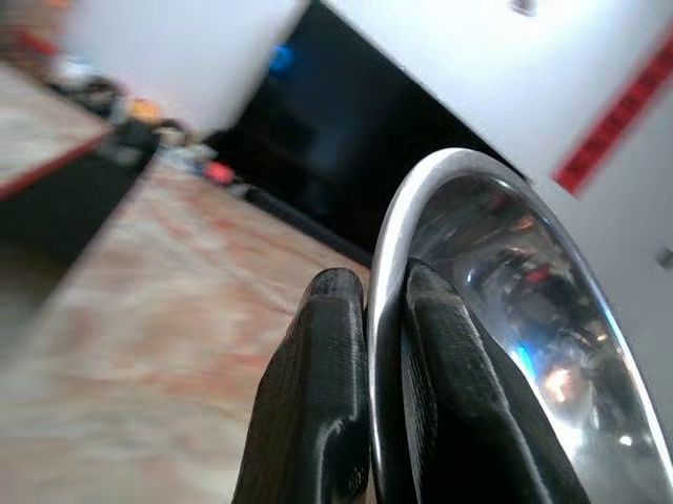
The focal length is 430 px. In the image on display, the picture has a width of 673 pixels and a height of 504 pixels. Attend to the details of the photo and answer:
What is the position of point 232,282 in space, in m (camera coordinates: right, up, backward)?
(-0.140, -0.037, -0.544)

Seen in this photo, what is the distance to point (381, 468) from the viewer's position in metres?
0.07

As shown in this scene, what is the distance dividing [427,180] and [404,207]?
19 mm

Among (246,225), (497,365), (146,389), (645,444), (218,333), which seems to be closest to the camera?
(497,365)

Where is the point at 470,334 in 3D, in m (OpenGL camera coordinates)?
(0.020, -0.013, -0.068)

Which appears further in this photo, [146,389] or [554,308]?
[146,389]

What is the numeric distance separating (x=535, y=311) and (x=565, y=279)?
0.061 feet

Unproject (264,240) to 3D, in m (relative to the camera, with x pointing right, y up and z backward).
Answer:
(-0.141, 0.023, -0.771)

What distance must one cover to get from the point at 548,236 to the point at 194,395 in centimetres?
28.5

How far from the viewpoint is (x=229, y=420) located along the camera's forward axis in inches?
13.21

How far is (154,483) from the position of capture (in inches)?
9.97

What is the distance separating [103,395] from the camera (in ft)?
0.94

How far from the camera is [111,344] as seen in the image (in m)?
0.33

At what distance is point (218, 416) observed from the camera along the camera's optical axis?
1.093 feet

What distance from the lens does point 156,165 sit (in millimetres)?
795

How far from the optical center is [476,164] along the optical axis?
5.62 inches

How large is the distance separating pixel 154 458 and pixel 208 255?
335 mm

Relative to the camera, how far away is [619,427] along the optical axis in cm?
18.1

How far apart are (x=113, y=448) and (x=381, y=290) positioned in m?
0.25

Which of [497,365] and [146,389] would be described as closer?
[497,365]

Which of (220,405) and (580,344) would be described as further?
(220,405)

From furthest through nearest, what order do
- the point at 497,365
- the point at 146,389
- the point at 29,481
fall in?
the point at 146,389
the point at 29,481
the point at 497,365

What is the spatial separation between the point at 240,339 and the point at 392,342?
392 millimetres
